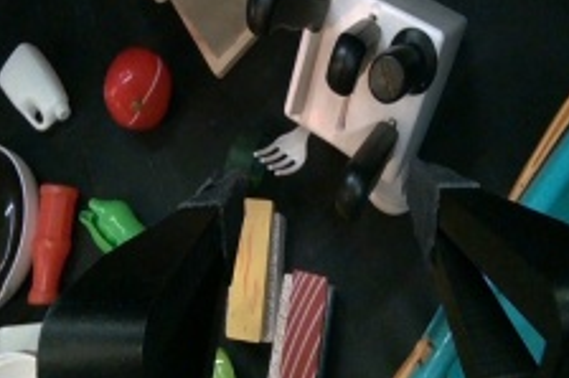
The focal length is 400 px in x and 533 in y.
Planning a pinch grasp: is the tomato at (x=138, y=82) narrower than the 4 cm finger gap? Nope.
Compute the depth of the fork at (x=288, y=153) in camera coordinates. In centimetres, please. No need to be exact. 30 cm or so.
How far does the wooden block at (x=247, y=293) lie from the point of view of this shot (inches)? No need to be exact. 11 in from the camera.
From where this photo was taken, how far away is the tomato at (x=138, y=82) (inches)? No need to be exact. The depth is 13 in.
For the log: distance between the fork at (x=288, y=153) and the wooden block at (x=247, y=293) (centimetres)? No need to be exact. ~8 cm
